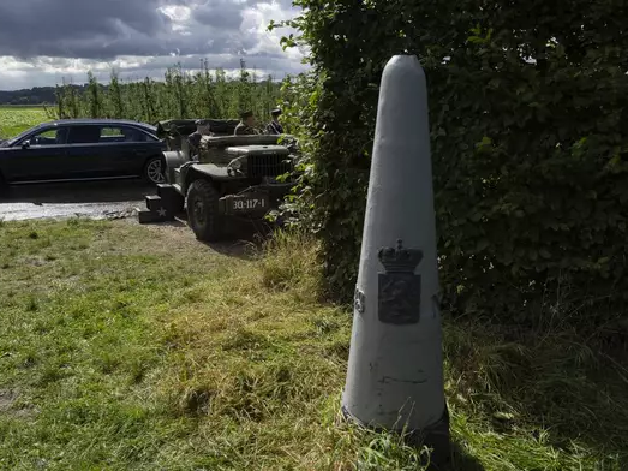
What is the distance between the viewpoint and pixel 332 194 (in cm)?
473

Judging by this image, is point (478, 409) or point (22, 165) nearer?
point (478, 409)

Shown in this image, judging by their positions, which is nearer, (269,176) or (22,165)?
(269,176)

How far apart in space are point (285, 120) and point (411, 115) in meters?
3.05

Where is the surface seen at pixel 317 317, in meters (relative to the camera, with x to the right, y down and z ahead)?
(0.03, 0.62, 4.42)

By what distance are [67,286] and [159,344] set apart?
81.1 inches

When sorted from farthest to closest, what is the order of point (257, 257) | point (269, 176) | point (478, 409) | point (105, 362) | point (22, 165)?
1. point (22, 165)
2. point (269, 176)
3. point (257, 257)
4. point (105, 362)
5. point (478, 409)

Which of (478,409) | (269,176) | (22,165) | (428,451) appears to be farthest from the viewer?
(22,165)

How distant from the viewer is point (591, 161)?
3.30 m

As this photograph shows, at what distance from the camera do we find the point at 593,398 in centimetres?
309

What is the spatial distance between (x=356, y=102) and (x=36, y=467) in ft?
10.2

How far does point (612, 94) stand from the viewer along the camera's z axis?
3193 mm

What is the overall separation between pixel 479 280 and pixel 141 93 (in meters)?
23.0

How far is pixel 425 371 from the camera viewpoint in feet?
8.57

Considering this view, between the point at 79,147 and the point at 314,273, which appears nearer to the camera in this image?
the point at 314,273

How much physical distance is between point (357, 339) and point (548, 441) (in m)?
1.08

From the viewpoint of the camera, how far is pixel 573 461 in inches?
106

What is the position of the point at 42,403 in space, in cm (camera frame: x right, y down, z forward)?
(-161, 100, 347)

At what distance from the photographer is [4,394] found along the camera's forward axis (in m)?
3.62

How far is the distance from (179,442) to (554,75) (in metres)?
2.87

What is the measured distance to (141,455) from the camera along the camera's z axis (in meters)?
2.91

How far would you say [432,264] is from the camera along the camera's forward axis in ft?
8.49

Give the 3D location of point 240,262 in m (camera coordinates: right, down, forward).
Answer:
(-0.84, 0.31, 6.72)
